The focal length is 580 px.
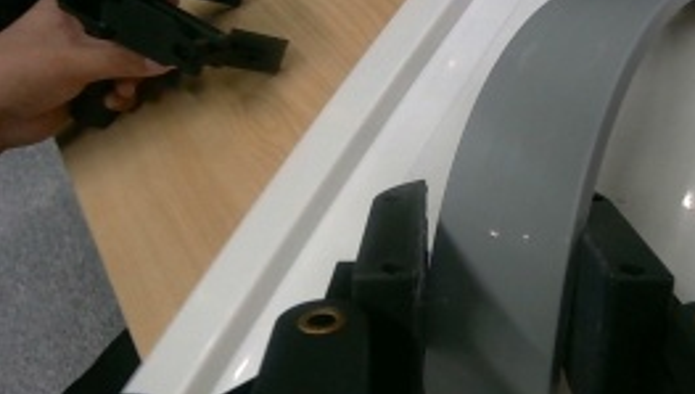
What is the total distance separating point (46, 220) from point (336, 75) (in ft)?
3.988

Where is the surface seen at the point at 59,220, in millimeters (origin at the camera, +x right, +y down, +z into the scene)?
(-631, 54, 1376)

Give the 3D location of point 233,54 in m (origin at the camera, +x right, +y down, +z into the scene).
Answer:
(-0.066, -0.086, 0.359)

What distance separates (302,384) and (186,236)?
0.288m

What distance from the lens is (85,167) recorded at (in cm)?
40.0

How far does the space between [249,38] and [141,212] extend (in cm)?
12.3

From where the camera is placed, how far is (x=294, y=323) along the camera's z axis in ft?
0.237

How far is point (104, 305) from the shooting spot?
1191mm

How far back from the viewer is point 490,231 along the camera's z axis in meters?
0.092

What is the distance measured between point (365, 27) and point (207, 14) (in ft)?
0.454

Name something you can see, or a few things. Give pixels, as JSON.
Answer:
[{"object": "arched grey handle", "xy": [556, 88]}]

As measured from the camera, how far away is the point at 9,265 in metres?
1.343

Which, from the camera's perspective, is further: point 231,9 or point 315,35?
point 231,9

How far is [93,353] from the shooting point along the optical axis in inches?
44.83

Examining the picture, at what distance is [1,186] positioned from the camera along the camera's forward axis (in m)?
1.513

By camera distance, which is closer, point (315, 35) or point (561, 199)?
point (561, 199)

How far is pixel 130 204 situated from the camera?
0.367m

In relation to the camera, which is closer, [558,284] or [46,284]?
[558,284]
